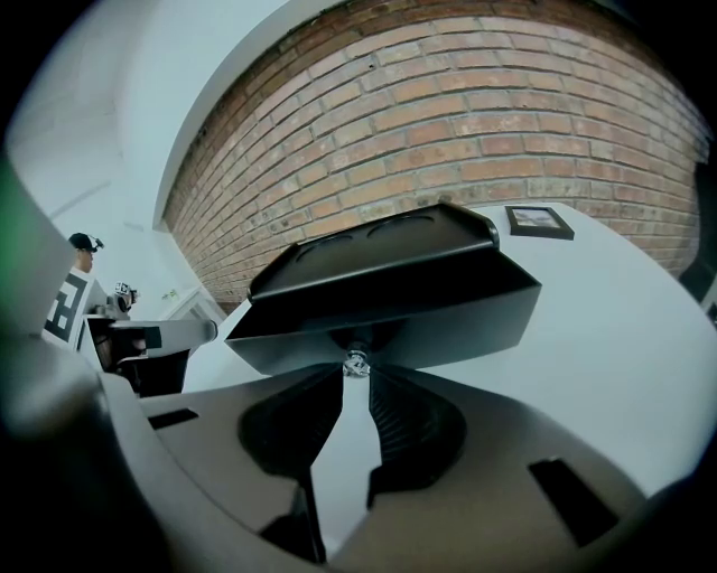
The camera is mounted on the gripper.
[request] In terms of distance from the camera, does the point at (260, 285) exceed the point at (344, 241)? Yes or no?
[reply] no
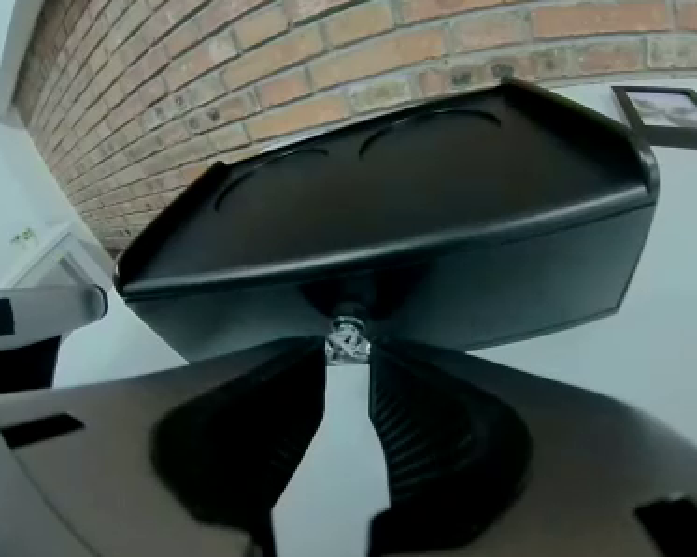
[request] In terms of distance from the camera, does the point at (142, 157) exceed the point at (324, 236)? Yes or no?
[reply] yes
